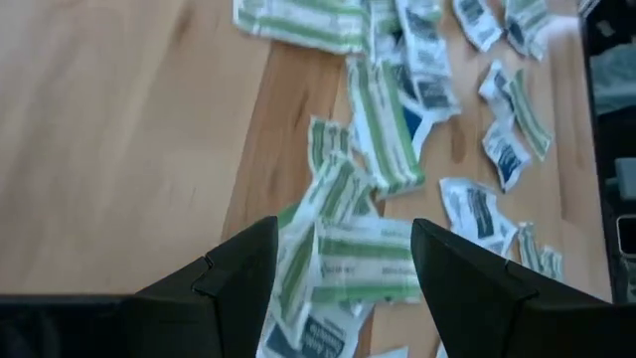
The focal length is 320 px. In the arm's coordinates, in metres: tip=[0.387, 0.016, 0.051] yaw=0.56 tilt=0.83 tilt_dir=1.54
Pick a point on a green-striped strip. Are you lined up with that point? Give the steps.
Green-striped strip: pixel (363, 261)
Spot straight below the gripper: (294, 249)
Error right in the picture ≈ 0.040 m
Error up in the picture ≈ -0.004 m
Picture right, in the arm's axes = (cos(yaw), sin(yaw)) = (cos(0.56), sin(0.56)) = (0.847, 0.531)
Picture up, in the arm's axes = (-sin(yaw), cos(yaw)) = (-0.531, 0.847)
Move = error right × picture right + error up × picture up = 0.040 × (0.847, 0.531) + (-0.004) × (-0.531, 0.847) = (0.036, 0.018) m
Target = tip + move = (0.387, 0.016) + (0.036, 0.018) = (0.423, 0.034) m
Length of the move = √(0.036² + 0.018²) = 0.040 m
Lined up (within 0.02 m)? 0.040 ≥ 0.02, so no
